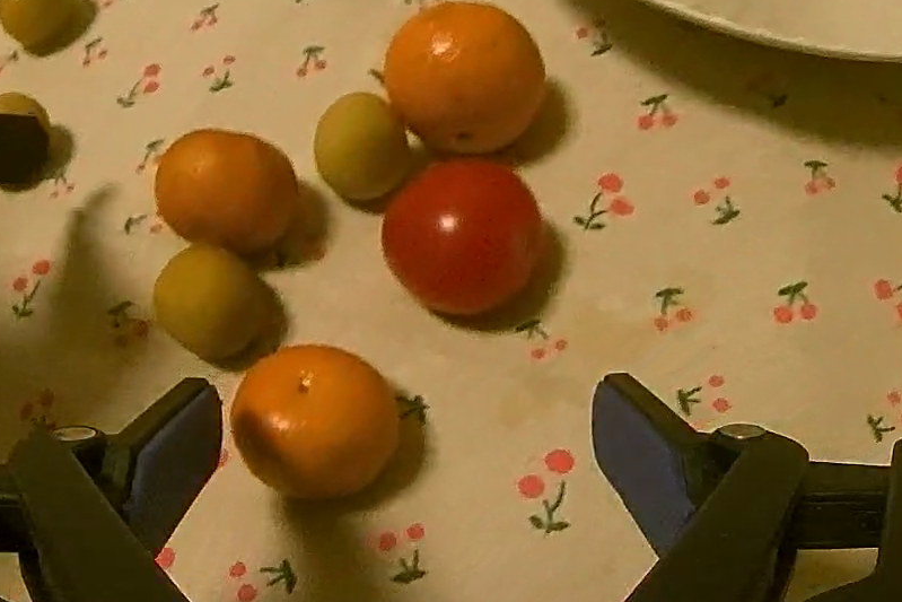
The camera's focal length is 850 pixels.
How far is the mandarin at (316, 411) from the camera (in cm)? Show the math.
Actual span ≈ 3.3 cm
Opposite edges: (316, 345), (316, 503)
Span in the image = 503 - 345 = 158 px
Depth = focal length × actual span / span in the image = 850 × 3.3 / 158 = 17.8 cm
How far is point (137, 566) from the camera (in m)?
0.067
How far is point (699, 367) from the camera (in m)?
0.181
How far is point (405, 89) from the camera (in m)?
0.212
